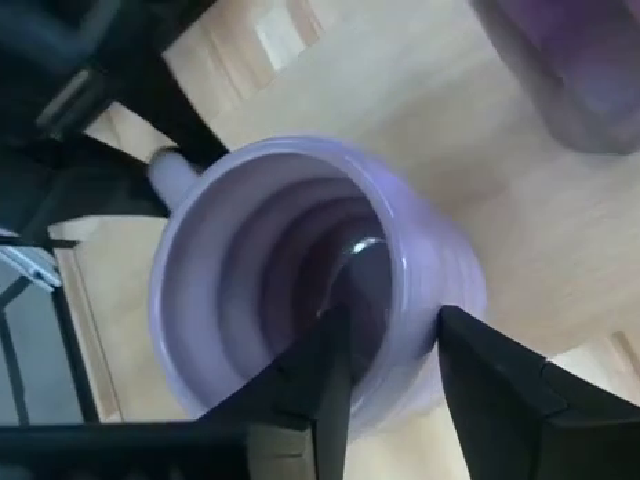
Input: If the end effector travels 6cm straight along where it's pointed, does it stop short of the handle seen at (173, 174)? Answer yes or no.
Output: No.
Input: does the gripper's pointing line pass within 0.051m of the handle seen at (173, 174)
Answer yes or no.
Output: No.
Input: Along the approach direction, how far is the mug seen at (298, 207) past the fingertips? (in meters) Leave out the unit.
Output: 0.04
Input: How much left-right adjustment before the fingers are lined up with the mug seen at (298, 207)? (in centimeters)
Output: left 3
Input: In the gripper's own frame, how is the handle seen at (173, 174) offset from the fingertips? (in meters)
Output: left 0.07, then up 0.03, then forward 0.05
